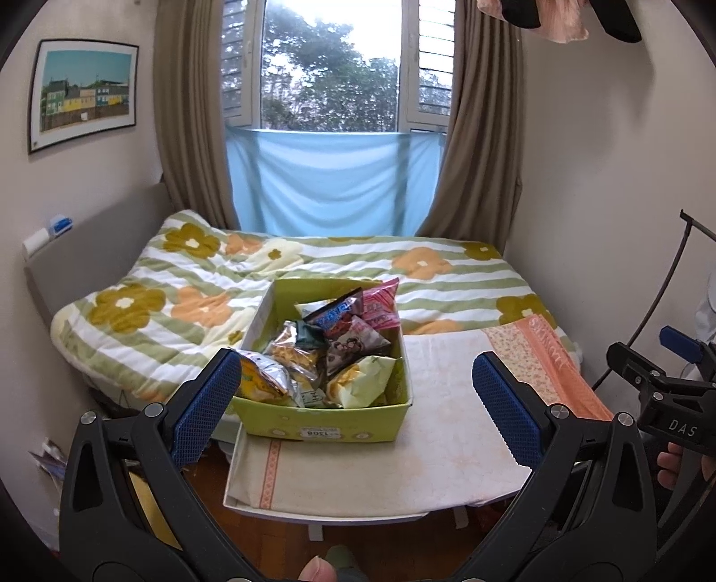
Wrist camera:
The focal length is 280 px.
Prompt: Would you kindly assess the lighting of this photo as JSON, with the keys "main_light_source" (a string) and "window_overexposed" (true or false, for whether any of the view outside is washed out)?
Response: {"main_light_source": "daylight from the window", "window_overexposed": true}

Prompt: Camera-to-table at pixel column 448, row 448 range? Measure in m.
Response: 0.40

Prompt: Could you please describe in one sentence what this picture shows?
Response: A wide-angle view of a bedroom shows a green box full of packaged snacks on a cloth-covered table in front of a bed with floral, striped bedding, with black gripper jaws with blue pads in the foreground.

